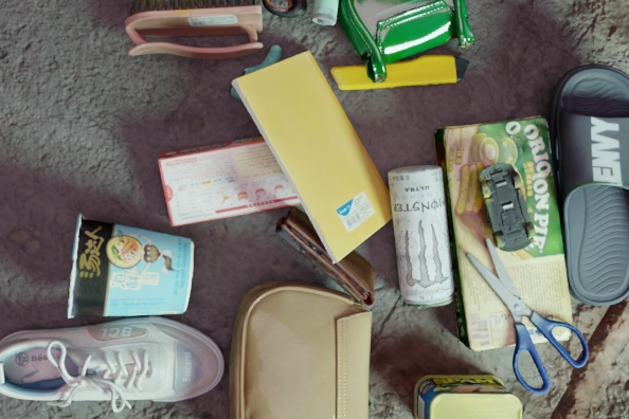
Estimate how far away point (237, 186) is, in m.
1.021
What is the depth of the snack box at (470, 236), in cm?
104.4
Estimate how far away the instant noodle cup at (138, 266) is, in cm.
100.1
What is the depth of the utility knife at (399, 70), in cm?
106.7
